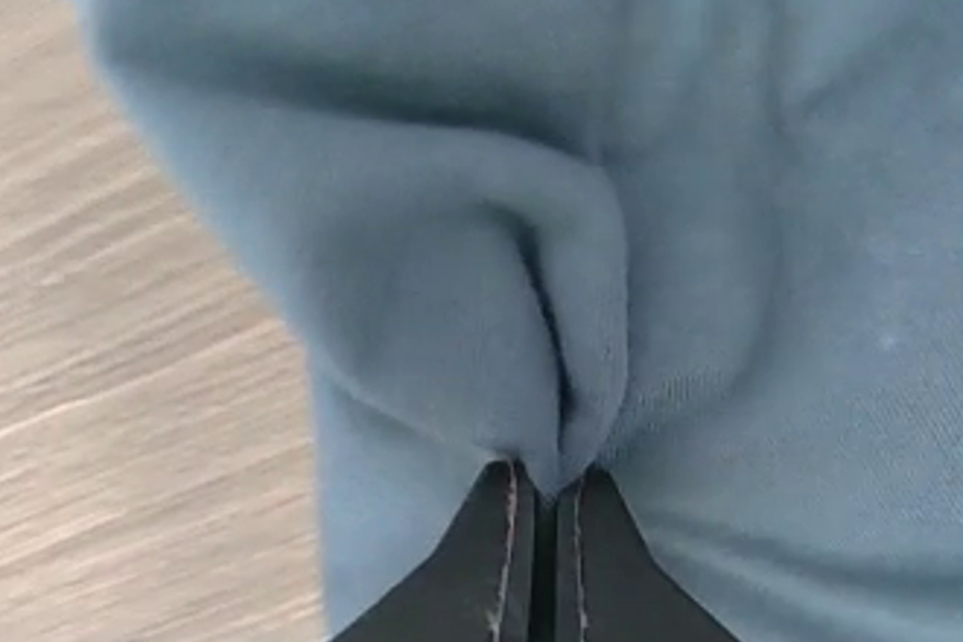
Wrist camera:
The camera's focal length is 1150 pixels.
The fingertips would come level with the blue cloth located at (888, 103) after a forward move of 3.8 cm.
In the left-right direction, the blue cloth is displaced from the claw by 4.4 cm right.
